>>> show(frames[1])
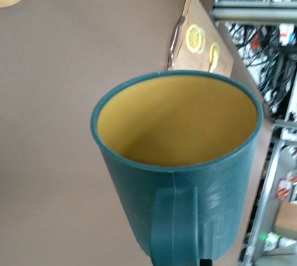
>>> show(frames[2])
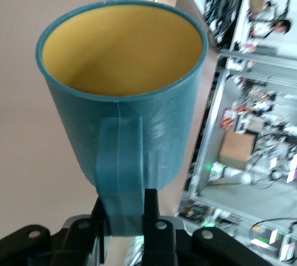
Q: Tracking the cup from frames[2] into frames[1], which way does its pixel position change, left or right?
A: right
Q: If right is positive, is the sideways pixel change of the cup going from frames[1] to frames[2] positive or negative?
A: negative
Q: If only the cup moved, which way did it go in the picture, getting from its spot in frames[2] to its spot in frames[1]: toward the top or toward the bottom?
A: toward the bottom
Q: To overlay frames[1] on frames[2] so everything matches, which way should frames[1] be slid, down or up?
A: up
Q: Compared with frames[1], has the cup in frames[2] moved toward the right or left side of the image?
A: left
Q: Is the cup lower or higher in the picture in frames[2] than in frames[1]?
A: higher
